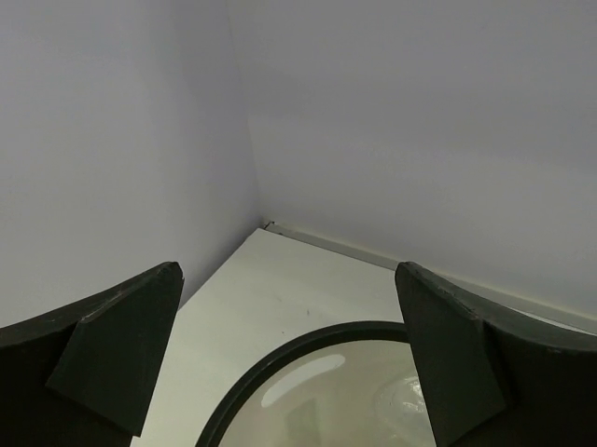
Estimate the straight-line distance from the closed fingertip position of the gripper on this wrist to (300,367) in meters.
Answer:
0.104

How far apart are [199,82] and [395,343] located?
0.440 metres

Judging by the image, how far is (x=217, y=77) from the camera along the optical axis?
1.750ft

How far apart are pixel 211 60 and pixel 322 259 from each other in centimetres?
35.6

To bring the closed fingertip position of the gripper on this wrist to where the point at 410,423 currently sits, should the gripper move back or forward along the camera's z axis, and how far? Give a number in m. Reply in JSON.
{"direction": "forward", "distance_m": 0.059}

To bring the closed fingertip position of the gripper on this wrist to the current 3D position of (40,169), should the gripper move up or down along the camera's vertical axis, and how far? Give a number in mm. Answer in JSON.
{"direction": "up", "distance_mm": 75}

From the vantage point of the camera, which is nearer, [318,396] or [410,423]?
[410,423]

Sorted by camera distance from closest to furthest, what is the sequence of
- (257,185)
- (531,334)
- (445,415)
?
(531,334), (445,415), (257,185)

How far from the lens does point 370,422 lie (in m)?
0.223

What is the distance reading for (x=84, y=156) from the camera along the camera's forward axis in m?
0.392

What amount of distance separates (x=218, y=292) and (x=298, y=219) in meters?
0.210

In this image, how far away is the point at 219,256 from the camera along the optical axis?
0.655 metres

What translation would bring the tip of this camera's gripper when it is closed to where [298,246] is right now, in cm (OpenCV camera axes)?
(0.0, 1.6, 51.6)

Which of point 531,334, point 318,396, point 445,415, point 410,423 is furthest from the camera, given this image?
point 318,396

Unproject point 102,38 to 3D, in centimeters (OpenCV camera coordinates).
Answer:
(-20.6, -19.8, 37.5)

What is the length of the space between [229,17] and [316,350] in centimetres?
49.4

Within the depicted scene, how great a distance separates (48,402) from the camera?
7.4 cm

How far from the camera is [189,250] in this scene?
580mm

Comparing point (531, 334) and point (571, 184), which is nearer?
point (531, 334)

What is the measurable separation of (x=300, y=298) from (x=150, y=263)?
22.7 centimetres

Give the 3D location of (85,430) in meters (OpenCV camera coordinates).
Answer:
(-0.052, 0.049, 0.087)

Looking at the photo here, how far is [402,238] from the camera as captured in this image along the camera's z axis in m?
0.608

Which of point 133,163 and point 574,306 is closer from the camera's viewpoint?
point 133,163

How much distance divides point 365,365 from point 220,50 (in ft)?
1.580

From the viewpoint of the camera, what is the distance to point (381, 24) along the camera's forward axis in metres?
0.436

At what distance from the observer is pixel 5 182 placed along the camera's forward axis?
33.3 centimetres

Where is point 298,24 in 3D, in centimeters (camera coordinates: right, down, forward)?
(-0.4, -27.3, 48.3)
